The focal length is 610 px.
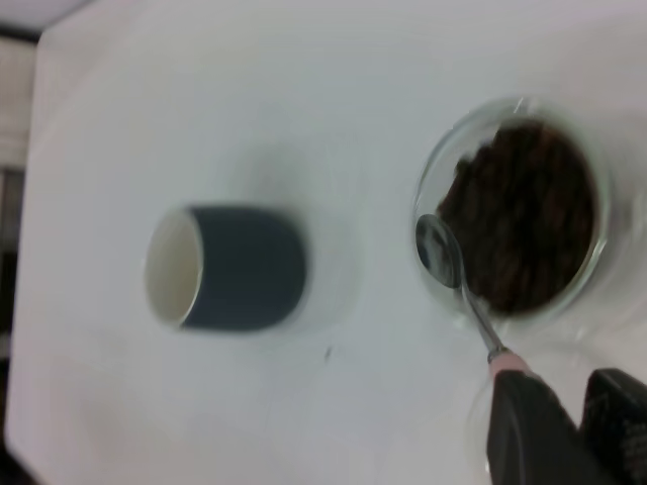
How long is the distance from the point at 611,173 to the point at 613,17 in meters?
0.074

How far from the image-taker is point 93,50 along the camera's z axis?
758 mm

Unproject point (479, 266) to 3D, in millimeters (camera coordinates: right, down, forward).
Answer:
(68, 8, 260)

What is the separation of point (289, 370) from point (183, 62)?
0.321 meters

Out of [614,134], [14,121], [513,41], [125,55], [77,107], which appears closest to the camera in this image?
[614,134]

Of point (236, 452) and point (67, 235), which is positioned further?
point (67, 235)

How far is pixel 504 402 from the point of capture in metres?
0.116

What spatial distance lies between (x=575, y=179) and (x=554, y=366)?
0.113 m

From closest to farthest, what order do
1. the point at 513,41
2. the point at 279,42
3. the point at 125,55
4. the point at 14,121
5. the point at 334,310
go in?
the point at 513,41 < the point at 334,310 < the point at 279,42 < the point at 125,55 < the point at 14,121

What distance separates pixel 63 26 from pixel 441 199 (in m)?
0.750

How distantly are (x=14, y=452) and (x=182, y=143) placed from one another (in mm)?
597

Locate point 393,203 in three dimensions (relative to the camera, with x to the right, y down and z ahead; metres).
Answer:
(0.048, -0.028, 0.387)

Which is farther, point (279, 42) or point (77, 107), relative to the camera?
point (77, 107)

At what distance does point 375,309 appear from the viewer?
0.395 metres

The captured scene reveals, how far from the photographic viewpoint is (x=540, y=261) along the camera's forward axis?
0.245 metres

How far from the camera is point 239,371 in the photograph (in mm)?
501

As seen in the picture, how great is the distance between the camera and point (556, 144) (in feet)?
0.782

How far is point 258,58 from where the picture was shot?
50.2cm

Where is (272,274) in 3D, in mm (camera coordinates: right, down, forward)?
(-31, 18, 417)

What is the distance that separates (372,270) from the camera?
15.69 inches

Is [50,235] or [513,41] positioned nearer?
[513,41]

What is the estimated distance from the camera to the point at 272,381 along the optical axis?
1.537 feet

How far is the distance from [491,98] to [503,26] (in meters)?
0.038
